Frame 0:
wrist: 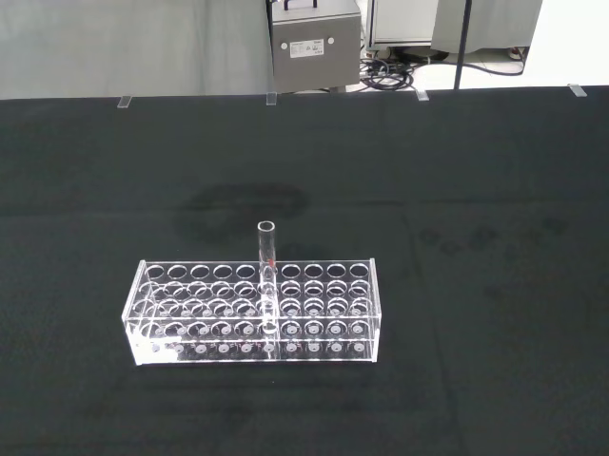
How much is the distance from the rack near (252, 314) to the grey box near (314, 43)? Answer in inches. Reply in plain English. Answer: Roughly 58.7 inches in a straight line.
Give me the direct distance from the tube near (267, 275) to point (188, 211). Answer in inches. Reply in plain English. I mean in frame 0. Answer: I'd say 10.5 inches.
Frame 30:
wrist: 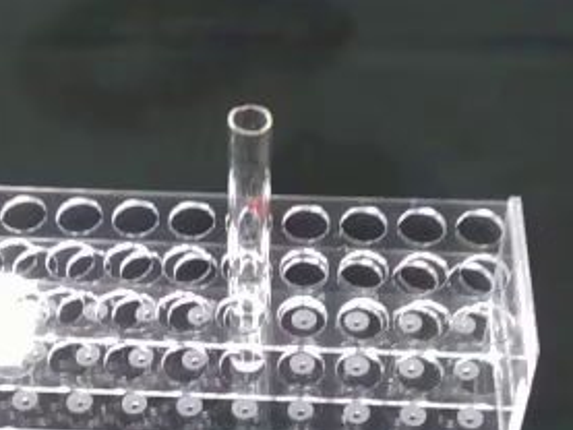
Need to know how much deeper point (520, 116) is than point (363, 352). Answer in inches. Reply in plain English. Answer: That's about 6.3 inches.
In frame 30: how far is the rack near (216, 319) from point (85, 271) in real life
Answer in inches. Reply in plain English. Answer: roughly 2.3 inches
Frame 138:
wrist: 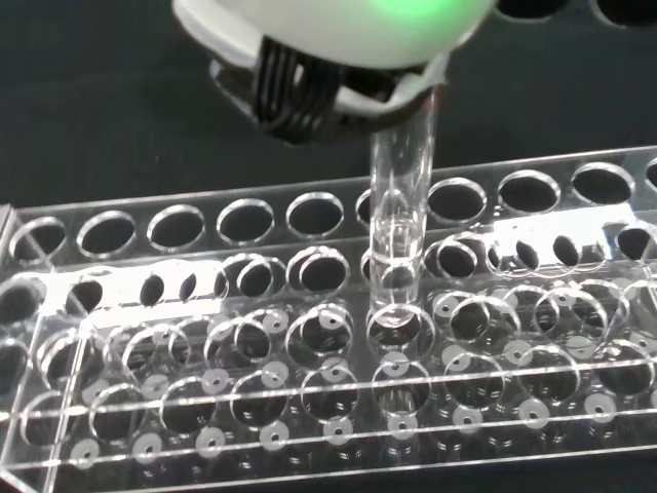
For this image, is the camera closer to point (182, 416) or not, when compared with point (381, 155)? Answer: No
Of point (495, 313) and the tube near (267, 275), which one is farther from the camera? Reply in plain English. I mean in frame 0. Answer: Farther: point (495, 313)
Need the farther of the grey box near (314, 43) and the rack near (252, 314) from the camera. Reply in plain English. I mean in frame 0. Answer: My answer is the grey box.
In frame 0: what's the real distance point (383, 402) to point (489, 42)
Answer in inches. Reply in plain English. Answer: The distance is about 80.7 inches.
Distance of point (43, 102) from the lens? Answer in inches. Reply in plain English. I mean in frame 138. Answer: Maybe 14.9 inches.
